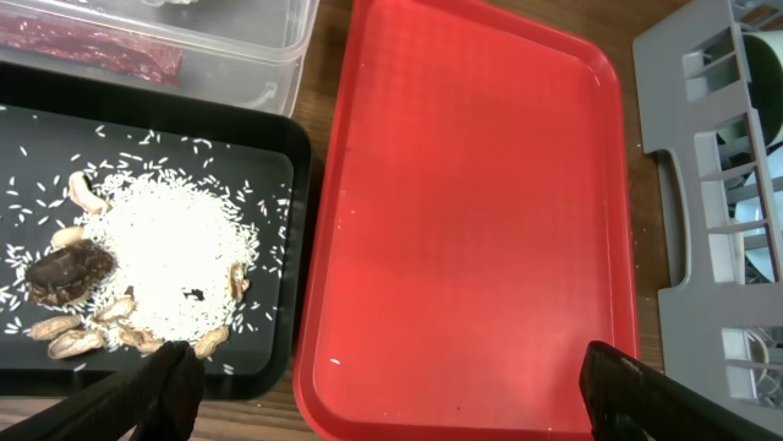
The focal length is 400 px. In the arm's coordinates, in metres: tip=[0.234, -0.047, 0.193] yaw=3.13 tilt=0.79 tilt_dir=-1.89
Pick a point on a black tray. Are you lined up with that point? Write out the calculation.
Black tray: pixel (61, 104)
Spot straight below the gripper: (307, 345)
Error right in the picture: about -0.174 m
Error up in the picture: about 0.152 m
Picture right, in the arm's axes = (cos(yaw), sin(yaw)) = (cos(3.13), sin(3.13)) = (-1.000, 0.012)
Picture up, in the arm's axes = (-sin(yaw), cos(yaw)) = (-0.012, -1.000)
Move = error right * picture right + error up * picture up = -0.174 * (-1.000, 0.012) + 0.152 * (-0.012, -1.000) = (0.172, -0.154) m
Goal = tip + move = (0.234, -0.047) + (0.172, -0.154) = (0.406, -0.201) m
Length of the move = sqrt(0.172^2 + (-0.154)^2) = 0.231 m
Lined up (within 0.02 m)? 0.231 >= 0.02, so no
